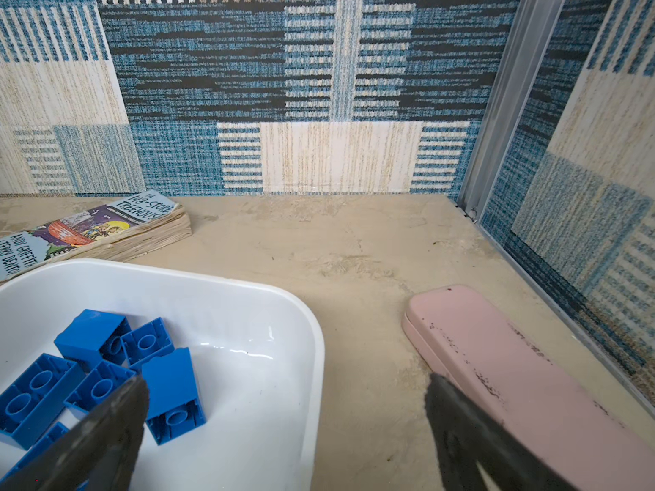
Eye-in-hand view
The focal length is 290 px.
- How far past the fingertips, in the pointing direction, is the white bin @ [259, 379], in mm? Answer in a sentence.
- The along-axis distance from the fingertips to the white bin @ [259, 379] works out to 87 millimeters.
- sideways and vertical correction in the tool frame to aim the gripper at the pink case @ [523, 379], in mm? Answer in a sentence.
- The alignment correction needed for the pink case @ [523, 379] in the gripper's frame is 155 millimeters right and 76 millimeters down.
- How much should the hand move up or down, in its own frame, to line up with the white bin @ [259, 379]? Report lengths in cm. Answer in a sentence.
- For the arm to point straight at the white bin @ [259, 379], its up/down shift in the end effector's frame is 10.2 centimeters down.
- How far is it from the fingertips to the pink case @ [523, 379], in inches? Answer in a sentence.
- The gap between the jaw tips and the pink case @ [523, 379] is about 7.3 inches.
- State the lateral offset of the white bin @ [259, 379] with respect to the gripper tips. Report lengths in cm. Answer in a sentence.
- The lateral offset of the white bin @ [259, 379] from the gripper fingertips is 2.3 centimeters left.
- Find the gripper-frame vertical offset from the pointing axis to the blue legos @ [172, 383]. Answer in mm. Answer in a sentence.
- For the arm to point straight at the blue legos @ [172, 383], its up/down shift in the gripper frame is 77 millimeters down.
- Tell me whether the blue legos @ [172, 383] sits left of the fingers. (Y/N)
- Y
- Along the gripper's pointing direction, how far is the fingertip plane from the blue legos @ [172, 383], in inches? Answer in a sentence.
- The axial distance from the jaws to the blue legos @ [172, 383] is 2.5 inches.
